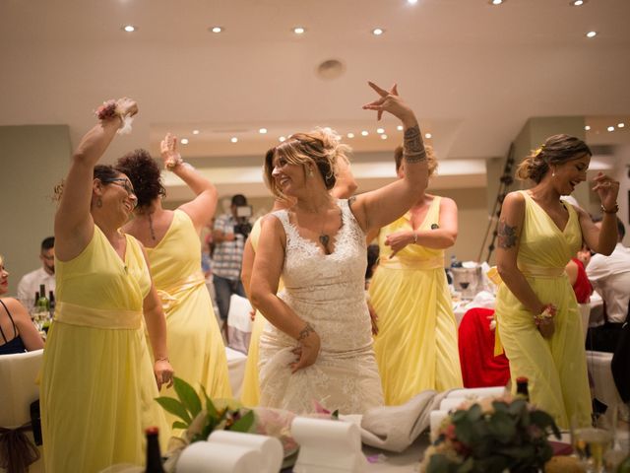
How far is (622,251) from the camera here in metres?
4.18

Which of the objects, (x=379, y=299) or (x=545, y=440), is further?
(x=379, y=299)

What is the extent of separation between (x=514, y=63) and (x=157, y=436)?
6.36 m

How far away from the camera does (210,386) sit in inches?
136

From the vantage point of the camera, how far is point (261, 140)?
9.75m

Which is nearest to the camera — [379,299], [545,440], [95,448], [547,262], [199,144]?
[545,440]

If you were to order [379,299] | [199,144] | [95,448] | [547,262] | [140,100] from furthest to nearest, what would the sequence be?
[199,144], [140,100], [379,299], [547,262], [95,448]

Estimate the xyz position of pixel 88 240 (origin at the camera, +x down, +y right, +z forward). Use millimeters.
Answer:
(13, -680, 2211)

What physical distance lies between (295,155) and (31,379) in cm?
168

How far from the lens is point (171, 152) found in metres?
3.50

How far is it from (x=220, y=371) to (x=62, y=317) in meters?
1.34

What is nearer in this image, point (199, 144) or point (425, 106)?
point (425, 106)

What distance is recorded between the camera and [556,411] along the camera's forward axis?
2701 mm

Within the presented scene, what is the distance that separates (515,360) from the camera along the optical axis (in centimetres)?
287

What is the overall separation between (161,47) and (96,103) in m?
1.04

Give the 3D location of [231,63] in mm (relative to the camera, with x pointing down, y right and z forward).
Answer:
(-1715, -826, 7316)

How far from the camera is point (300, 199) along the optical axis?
256 cm

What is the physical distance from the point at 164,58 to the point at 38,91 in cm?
133

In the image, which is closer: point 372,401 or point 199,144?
point 372,401

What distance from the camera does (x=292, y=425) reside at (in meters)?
1.59

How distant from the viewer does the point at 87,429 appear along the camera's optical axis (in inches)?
86.4

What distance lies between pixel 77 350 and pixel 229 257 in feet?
19.4

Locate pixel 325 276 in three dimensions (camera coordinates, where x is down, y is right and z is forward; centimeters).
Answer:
(13, 3, 244)
